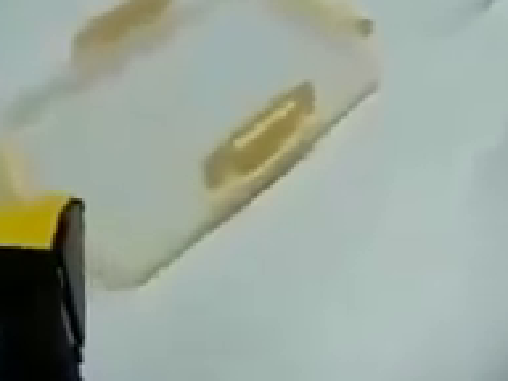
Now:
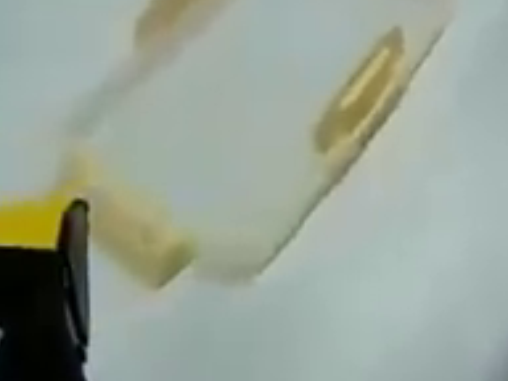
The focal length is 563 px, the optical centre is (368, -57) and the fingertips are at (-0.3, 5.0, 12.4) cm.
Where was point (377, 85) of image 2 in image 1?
[277, 135]
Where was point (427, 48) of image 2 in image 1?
[347, 107]
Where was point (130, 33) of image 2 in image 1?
[69, 45]
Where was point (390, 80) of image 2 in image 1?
[294, 132]
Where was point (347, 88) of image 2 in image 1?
[244, 132]
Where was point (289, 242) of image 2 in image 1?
[170, 265]
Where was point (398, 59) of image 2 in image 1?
[306, 113]
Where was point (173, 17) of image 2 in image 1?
[113, 37]
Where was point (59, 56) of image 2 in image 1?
[8, 57]
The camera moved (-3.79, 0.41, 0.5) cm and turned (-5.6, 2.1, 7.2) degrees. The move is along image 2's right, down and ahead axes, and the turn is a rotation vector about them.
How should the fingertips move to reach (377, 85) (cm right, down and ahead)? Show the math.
Match in image 1: (277, 135)
Lens distortion: noticeable, but triangulation still works here
With the camera's turn undone = (277, 135) rotated by (5.6, -2.1, -7.2) degrees = (280, 87)
Shift in x = 280 - 377 = -97 px
Pixels from centre = 280 - 368 = -88 px
Depth = (focal length · move right - pixels from centre · move ahead) / shift = (563 · (-3.79) - (-88) · 0.5) / (-97) = (-2133.77 - (-44)) / (-97) = -2089.77 / (-97) = 21.5 cm
Right of the camera ≈ 0.3 cm
Down from the camera ≈ 5.6 cm
From the fingertips = (right, down, depth) - fingertips = (0.3, 5.6, 21.5) - (-0.3, 5.0, 12.4) = (0.6, 0.6, 9.1) cm
Between the fingers? no
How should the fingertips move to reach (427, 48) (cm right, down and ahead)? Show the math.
Match in image 1: (347, 107)
Lens distortion: small
With the camera's turn undone = (347, 107) rotated by (5.6, -2.1, -7.2) degrees = (344, 52)
Shift in x = 344 - 427 = -83 px
Pixels from centre = 344 - 368 = -24 px
Depth = (focal length · move right - pixels from centre · move ahead) / shift = (563 · (-3.79) - (-24) · 0.5) / (-83) = (-2133.77 - (-12)) / (-83) = -2121.77 / (-83) = 25.6 cm
Right of the camera = (x - centre x) · depth / focal length = (427 - 368) · 25.6 / 563 = 2.7 cm
Down from the camera = (y - centre y) · depth / focal length = (48 - (-57)) · 25.6 / 563 = 4.8 cm
From the fingertips = (right, down, depth) - fingertips = (2.7, 4.8, 25.6) - (-0.3, 5.0, 12.4) = (3.0, -0.2, 13.2) cm
Between the fingers? no
